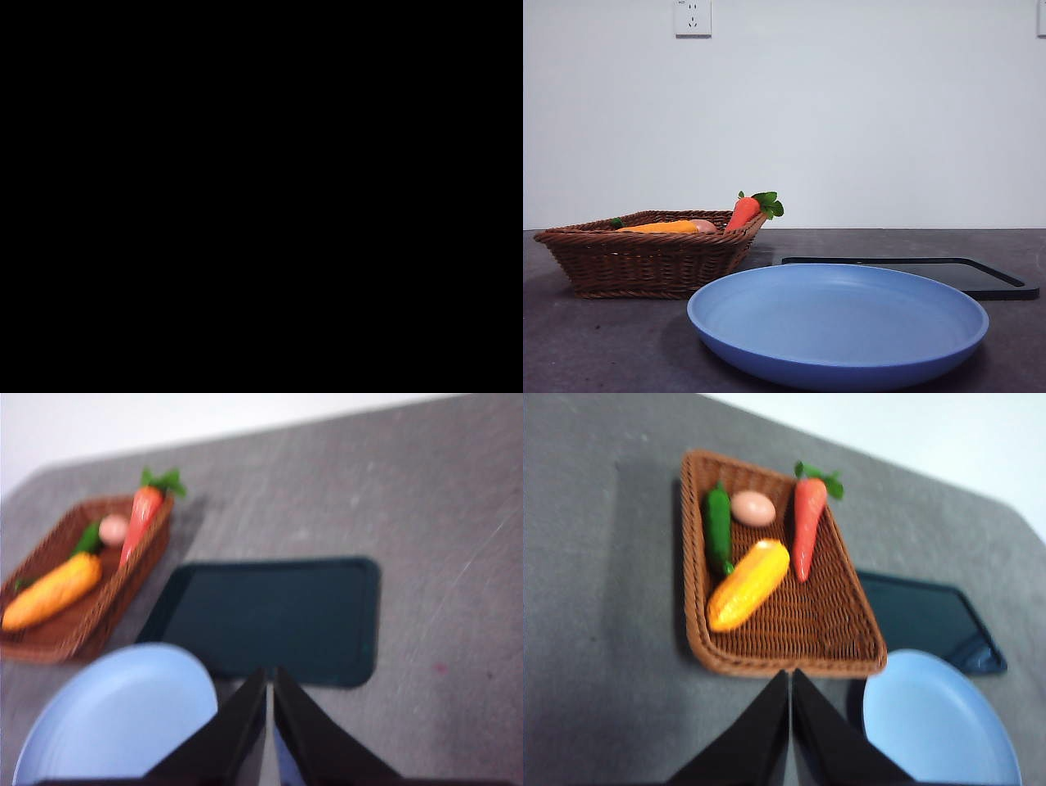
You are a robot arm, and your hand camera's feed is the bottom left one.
Prompt: To get my fingers lined up with the blue plate near (114,713), which way and how far do I move sideways? Tell me briefly.
Response: 15.9 centimeters to the left, roughly.

Prompt: To get my fingers lined up with the carrot near (144,516), which way and how far do I move sideways? Tell me briefly.
Response: 16.8 centimeters to the left, roughly.

Prompt: To get my fingers lined up with the basket near (89,631), which way and how far do I move sideways? Tell me briefly.
Response: 18.9 centimeters to the left, roughly.

Prompt: What's the approach distance from the fingertips to the carrot near (144,516)? Tell me briefly.
Response: 39.8 centimeters more.

Prompt: The black tray near (269,619): how far in front of the fingers, along the direction the hand points? Tell me briefly.
Response: Close to 25.8 centimeters.

